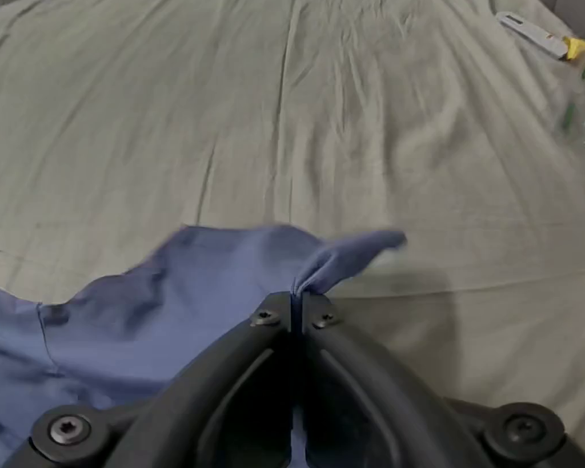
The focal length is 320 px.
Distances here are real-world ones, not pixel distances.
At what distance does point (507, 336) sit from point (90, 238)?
33.9 centimetres

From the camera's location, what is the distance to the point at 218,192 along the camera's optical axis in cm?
26.8

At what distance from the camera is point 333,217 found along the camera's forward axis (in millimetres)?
255

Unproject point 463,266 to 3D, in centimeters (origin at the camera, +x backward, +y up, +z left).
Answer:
(-23.2, -3.1, -13.2)

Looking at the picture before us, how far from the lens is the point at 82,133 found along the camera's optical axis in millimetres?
301

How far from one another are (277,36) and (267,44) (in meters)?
0.026

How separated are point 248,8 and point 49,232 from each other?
0.436 m

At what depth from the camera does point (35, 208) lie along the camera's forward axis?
0.842 feet

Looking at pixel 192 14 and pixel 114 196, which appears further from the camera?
pixel 192 14

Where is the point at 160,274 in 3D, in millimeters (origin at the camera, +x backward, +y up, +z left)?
(-219, -31, 93)

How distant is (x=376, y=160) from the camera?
28.0 cm

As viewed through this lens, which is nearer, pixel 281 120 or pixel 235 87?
pixel 281 120

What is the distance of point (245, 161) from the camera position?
282mm

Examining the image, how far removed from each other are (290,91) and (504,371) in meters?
0.330

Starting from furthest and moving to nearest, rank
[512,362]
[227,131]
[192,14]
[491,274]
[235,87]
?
[192,14]
[235,87]
[227,131]
[491,274]
[512,362]

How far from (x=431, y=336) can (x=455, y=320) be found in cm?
2.2

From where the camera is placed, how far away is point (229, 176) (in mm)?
275

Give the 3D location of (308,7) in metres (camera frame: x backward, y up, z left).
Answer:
(-0.426, 0.357, -0.024)

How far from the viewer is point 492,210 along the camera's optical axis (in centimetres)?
25.1

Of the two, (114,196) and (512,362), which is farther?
(114,196)

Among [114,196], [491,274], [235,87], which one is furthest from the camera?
[235,87]

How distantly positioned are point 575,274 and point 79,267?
423 mm

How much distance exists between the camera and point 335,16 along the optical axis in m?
0.411
